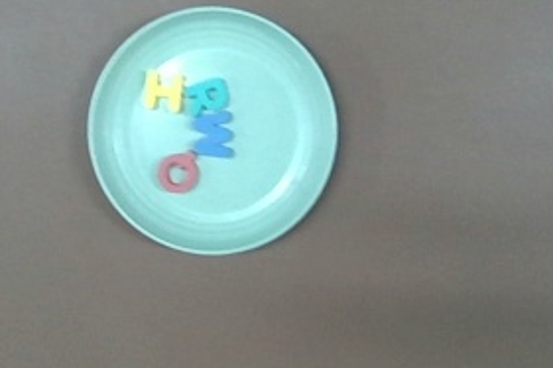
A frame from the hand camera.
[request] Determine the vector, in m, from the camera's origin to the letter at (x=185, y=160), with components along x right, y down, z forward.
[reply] (-0.047, -0.023, 0.636)
